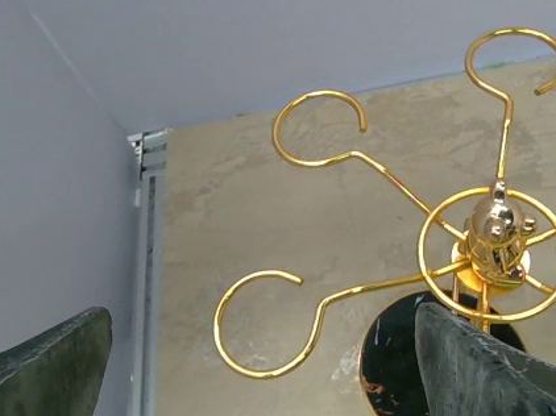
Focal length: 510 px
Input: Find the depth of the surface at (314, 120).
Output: Approximately 660 millimetres
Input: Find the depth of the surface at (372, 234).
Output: Approximately 565 millimetres
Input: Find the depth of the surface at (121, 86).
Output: Approximately 646 millimetres
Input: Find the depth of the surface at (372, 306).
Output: Approximately 525 millimetres
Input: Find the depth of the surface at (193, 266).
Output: Approximately 594 millimetres
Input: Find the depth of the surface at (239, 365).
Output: Approximately 524 millimetres
